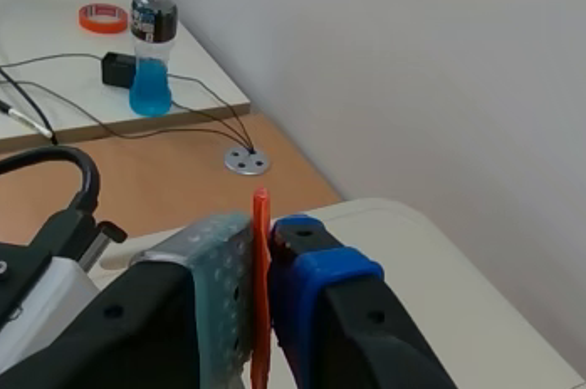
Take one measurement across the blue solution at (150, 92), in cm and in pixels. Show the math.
Physical size ≈ 9.2 cm
Opposite edges: (150, 59), (150, 116)
Size in the image = 116 - 59 = 57 px
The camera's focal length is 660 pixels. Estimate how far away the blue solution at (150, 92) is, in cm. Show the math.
Depth = focal length * physical size / size in the image = 660 * 9.2 / 57 = 106.5 cm
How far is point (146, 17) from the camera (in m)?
0.97
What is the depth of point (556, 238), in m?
0.72
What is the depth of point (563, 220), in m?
0.71
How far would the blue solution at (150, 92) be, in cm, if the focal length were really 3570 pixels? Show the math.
Depth = focal length * physical size / size in the image = 3570 * 9.2 / 57 = 576.2 cm
